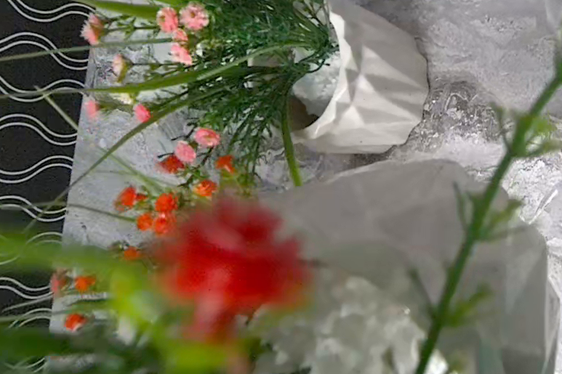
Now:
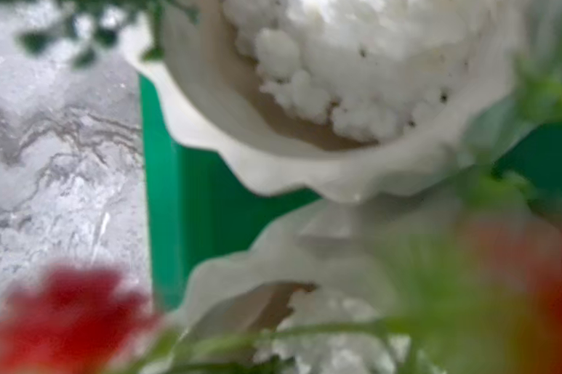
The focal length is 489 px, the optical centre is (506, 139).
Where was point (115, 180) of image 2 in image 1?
out of view
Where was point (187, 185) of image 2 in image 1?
out of view
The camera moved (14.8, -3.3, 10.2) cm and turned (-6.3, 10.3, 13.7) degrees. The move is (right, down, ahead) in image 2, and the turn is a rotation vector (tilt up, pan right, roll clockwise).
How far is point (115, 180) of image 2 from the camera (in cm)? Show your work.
Same point in image 1: out of view, so can't triangulate
Depth ≈ 19.9 cm
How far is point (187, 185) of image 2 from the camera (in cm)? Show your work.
Same point in image 1: out of view, so can't triangulate
Depth ≈ 12.0 cm
